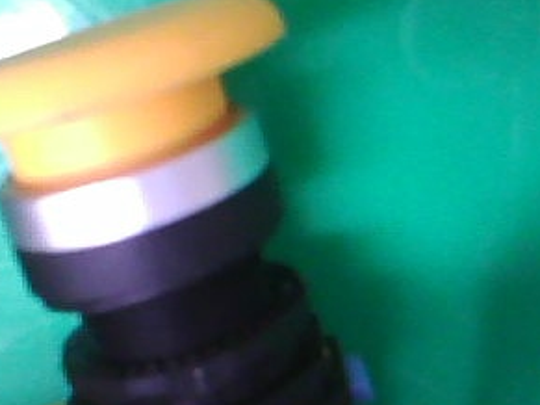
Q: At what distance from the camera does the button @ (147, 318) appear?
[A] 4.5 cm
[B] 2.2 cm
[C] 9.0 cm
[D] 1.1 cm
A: [C] 9.0 cm
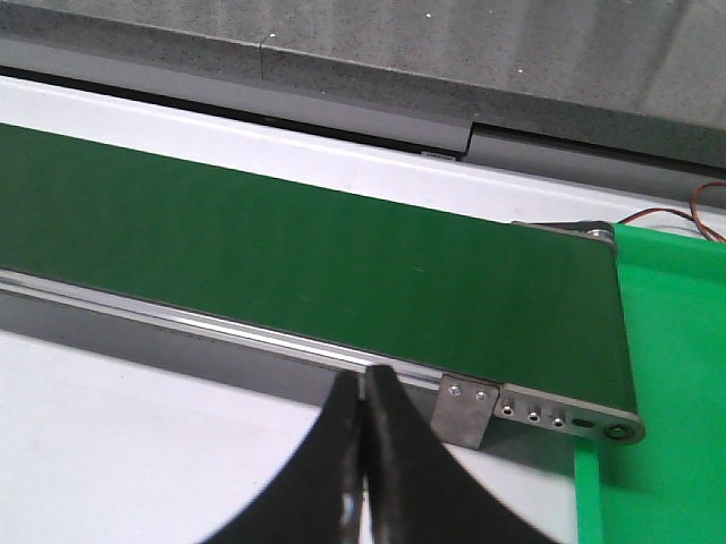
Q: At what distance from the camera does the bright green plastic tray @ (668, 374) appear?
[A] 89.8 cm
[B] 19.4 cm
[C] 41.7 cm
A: [C] 41.7 cm
